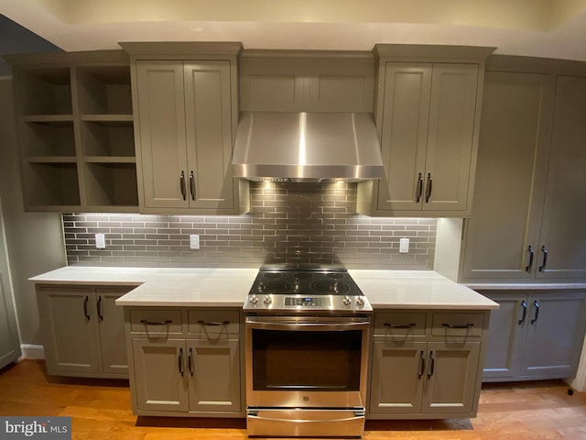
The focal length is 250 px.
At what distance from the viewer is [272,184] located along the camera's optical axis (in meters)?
2.22

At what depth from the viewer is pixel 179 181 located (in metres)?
1.91

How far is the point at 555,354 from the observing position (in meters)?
2.12

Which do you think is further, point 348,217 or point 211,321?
point 348,217

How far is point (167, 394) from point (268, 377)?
2.48 feet

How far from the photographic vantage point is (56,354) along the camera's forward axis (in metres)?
2.09

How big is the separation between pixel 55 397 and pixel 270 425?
1857 millimetres

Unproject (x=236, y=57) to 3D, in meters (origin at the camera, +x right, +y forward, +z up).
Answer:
(-0.40, 1.78, 1.17)

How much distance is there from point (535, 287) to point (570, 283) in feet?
1.10

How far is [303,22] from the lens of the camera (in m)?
1.52

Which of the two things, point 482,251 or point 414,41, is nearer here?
point 414,41

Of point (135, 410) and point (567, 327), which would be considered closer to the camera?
point (135, 410)

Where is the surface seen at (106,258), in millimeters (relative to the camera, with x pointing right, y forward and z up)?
(-1751, 2330, -357)

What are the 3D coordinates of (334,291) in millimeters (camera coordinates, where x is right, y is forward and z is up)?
(303, 1805, -516)

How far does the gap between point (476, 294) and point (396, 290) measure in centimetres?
56

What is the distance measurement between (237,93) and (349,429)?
2479 millimetres

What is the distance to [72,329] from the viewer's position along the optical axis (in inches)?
81.0

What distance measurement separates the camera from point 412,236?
7.50ft

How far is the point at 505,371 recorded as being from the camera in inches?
82.8

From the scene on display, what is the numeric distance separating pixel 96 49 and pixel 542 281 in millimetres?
3961

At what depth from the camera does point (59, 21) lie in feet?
5.00
